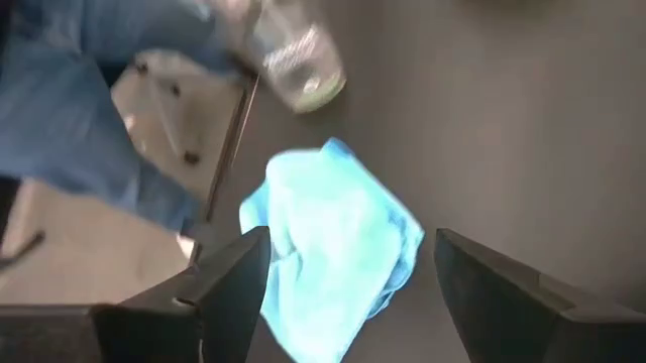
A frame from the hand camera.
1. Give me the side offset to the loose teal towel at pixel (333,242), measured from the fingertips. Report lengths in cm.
Left: 0.3 centimeters
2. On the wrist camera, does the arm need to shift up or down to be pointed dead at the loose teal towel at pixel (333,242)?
Down
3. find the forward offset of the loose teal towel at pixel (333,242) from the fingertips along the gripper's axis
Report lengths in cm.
About 15.7 centimeters
